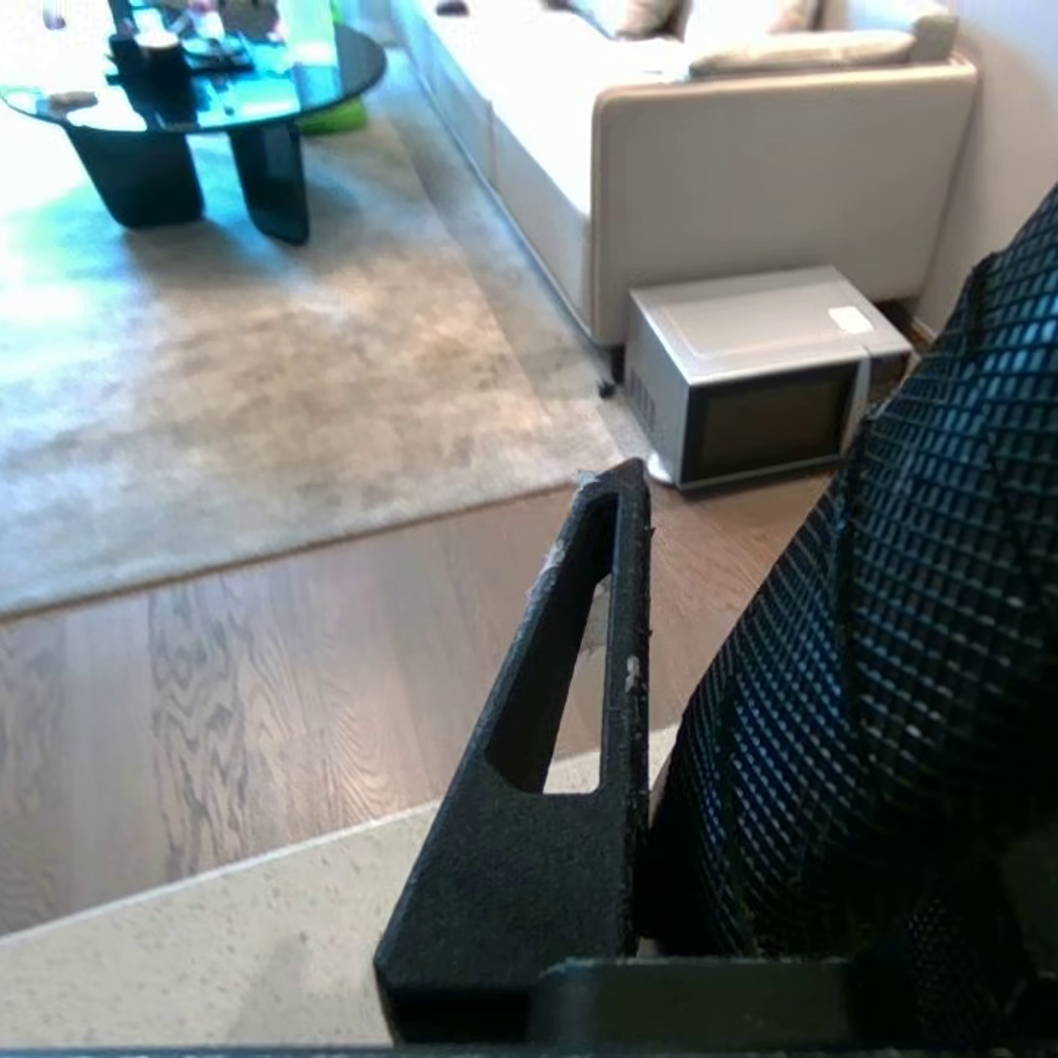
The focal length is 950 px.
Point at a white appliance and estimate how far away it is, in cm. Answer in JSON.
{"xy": [766, 354], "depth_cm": 178.5}
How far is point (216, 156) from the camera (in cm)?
281.6
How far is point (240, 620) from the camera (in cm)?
169.8
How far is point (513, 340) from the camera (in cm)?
231.5
